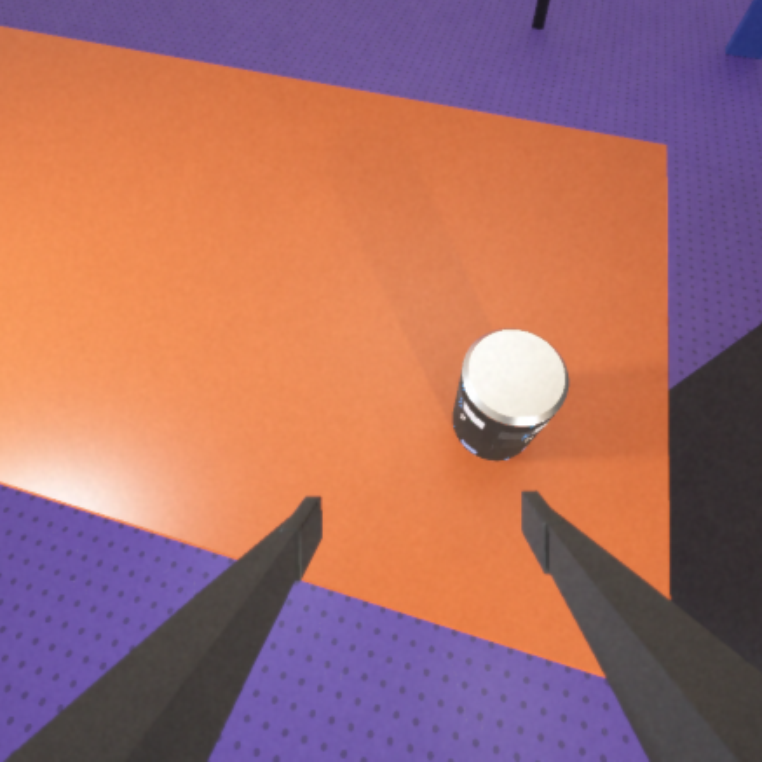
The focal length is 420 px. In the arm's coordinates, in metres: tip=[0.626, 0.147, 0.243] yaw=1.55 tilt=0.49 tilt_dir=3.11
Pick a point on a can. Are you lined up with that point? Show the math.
Can: pixel (508, 393)
Spot straight below the gripper: (421, 543)
Offset right in the image: about 0.059 m
Offset up in the image: about 0.084 m
Image right, in the arm's axes = (cos(yaw), sin(yaw)) = (cos(1.55), sin(1.55)) = (0.021, 1.000)
Image up, in the arm's axes = (-sin(yaw), cos(yaw)) = (-1.000, 0.021)
Move = offset right * image right + offset up * image up = 0.059 * (0.021, 1.000) + 0.084 * (-1.000, 0.021) = (-0.083, 0.061) m
Target = tip + move = (0.626, 0.147) + (-0.083, 0.061) = (0.543, 0.208) m
Distance to move = sqrt((-0.083)^2 + 0.061^2) = 0.103 m
Lined up (within 0.02 m)? 0.103 >= 0.02, so no
